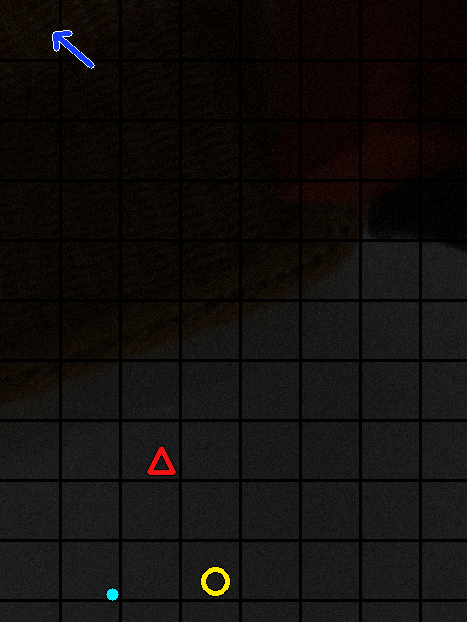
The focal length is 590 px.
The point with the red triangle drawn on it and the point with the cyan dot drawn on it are 0.071 m apart.
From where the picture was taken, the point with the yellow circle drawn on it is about 0.294 m away.
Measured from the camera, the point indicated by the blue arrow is 0.305 m away.
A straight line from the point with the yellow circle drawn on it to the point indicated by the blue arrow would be 0.285 m long.
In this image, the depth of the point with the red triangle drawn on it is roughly 0.304 m.
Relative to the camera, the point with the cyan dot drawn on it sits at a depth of 0.302 m.
